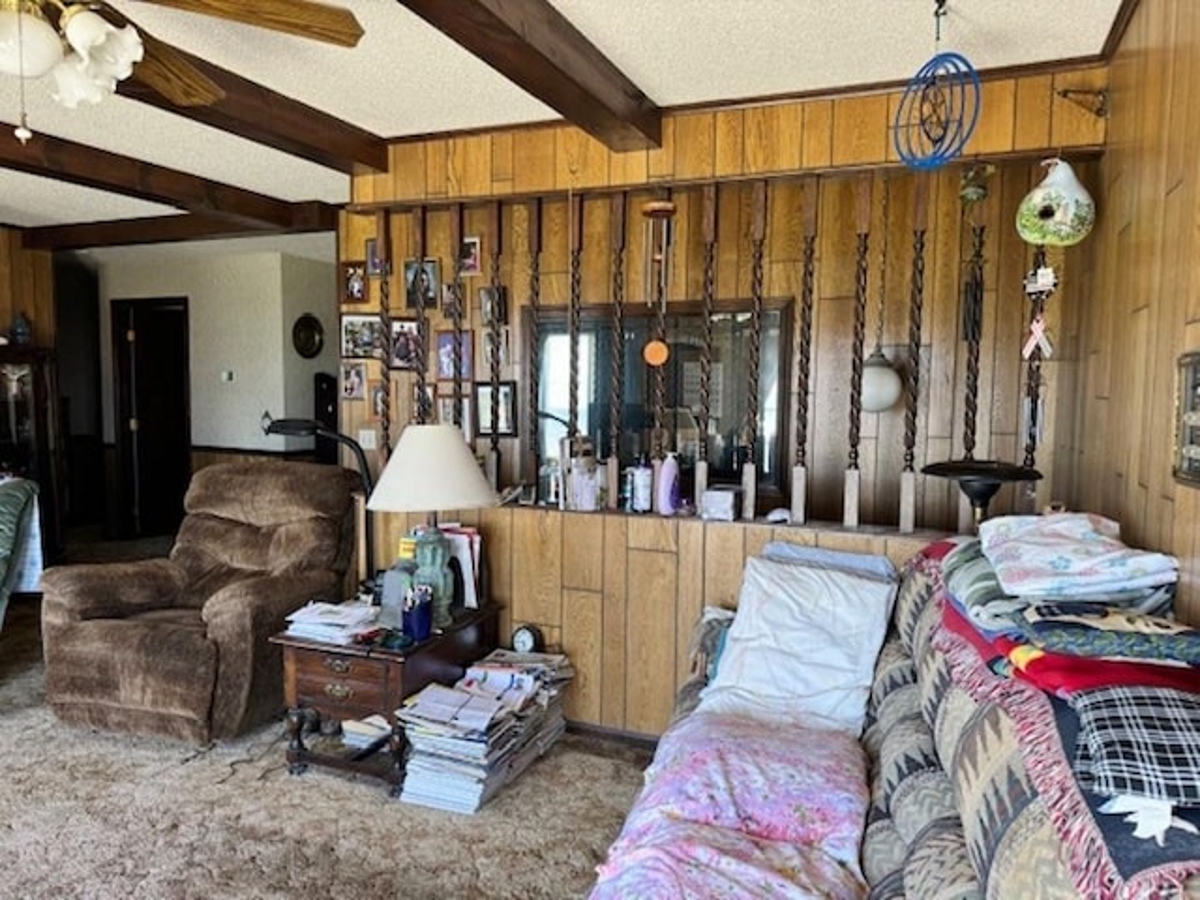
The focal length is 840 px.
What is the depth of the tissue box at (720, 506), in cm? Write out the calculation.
Edge pixels: (699, 505), (740, 505)
Actual size ≈ 14.6 cm
Apparent size = 740 - 699 = 41 px
Depth = focal length * actual size / apparent size = 840 * 14.6 / 41 = 299.1 cm
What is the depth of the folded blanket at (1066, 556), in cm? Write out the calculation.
Edge pixels: (988, 562), (1174, 557)
Actual size ≈ 33.3 cm
Apparent size = sqrt((1174 - 988)^2 + (562 - 557)^2) = 186 px
Depth = focal length * actual size / apparent size = 840 * 33.3 / 186 = 150.4 cm
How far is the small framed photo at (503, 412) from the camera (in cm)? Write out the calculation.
Edge pixels: (504, 380), (504, 436)
Actual size ≈ 28.9 cm
Apparent size = 436 - 380 = 56 px
Depth = focal length * actual size / apparent size = 840 * 28.9 / 56 = 433.5 cm
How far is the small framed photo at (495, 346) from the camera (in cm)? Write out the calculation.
Edge pixels: (498, 326), (498, 372)
Actual size ≈ 23.1 cm
Apparent size = 372 - 326 = 46 px
Depth = focal length * actual size / apparent size = 840 * 23.1 / 46 = 421.8 cm
